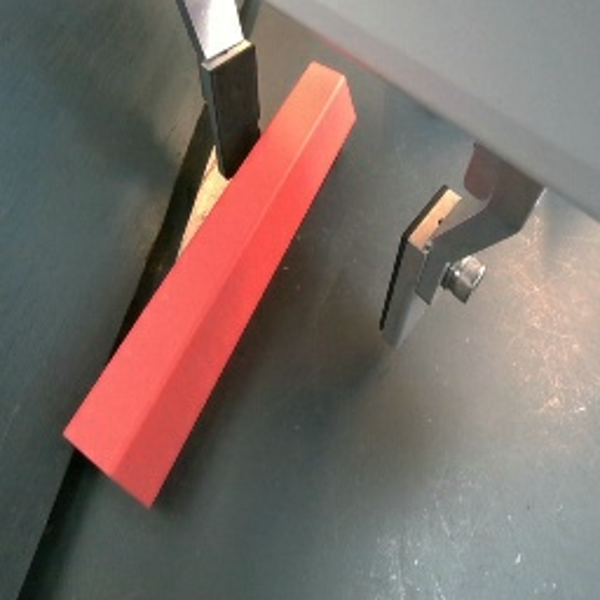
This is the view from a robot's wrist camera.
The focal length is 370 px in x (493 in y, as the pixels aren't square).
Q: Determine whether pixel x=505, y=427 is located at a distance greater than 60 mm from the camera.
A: yes
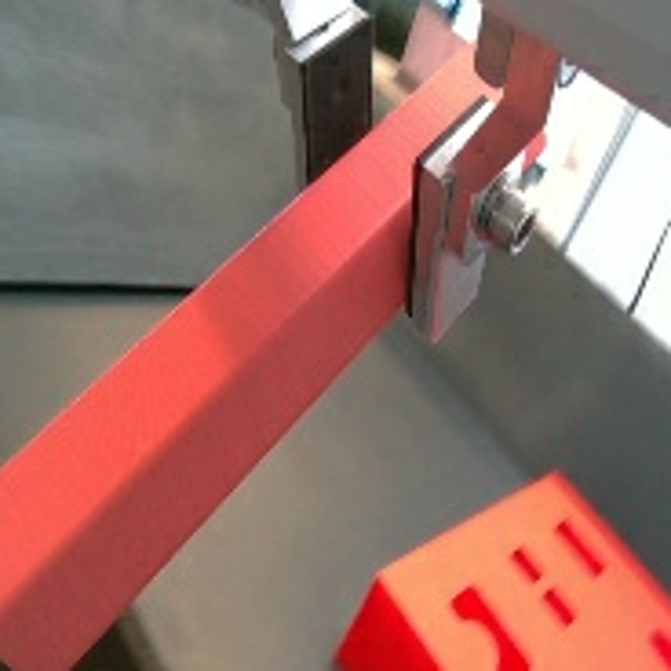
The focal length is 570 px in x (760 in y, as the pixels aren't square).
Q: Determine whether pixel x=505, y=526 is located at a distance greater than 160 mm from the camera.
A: yes
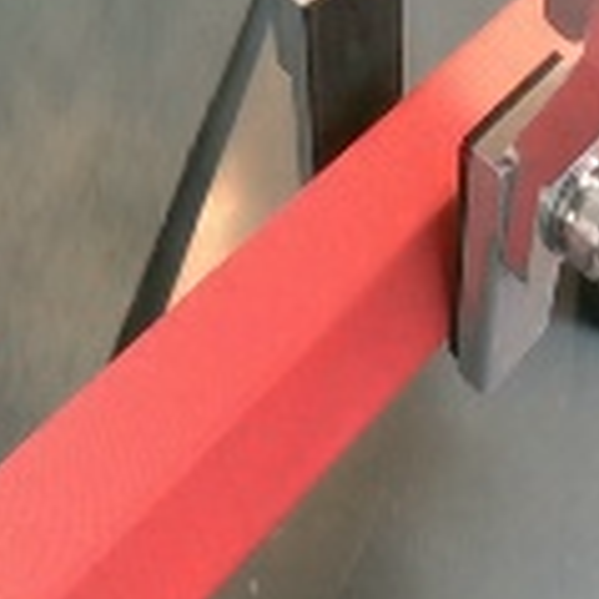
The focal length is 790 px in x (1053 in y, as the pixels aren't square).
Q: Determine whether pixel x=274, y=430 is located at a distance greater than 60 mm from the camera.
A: yes
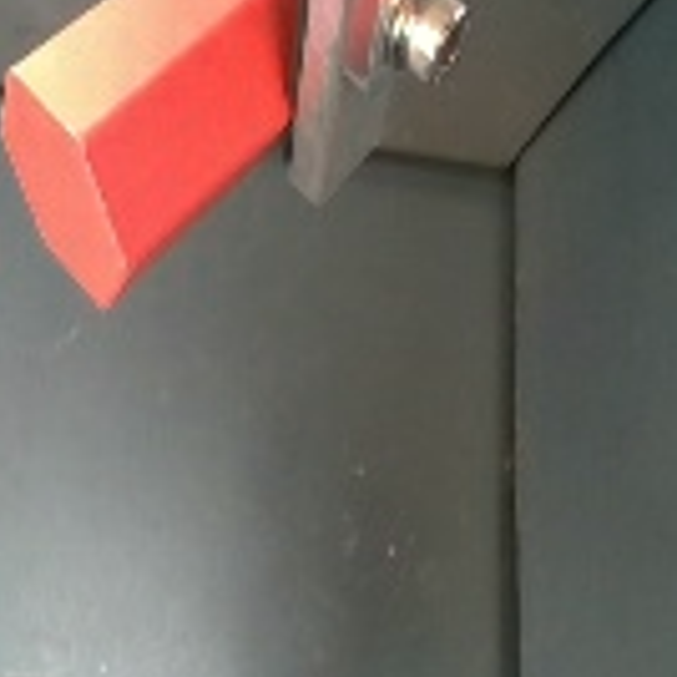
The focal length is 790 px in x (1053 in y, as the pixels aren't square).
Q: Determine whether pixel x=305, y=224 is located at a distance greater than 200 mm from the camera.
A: yes
